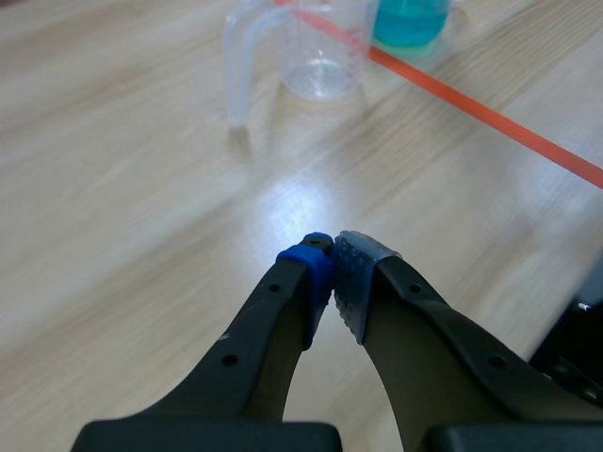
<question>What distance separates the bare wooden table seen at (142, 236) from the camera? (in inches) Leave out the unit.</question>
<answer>9.6</answer>
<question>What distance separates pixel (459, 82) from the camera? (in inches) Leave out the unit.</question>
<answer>13.4</answer>
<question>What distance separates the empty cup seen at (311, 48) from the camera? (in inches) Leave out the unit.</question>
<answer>10.7</answer>
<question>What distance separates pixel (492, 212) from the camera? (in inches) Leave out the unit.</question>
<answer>10.2</answer>
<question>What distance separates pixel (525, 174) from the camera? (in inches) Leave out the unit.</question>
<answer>11.0</answer>
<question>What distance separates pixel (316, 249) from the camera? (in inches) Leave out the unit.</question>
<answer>4.4</answer>
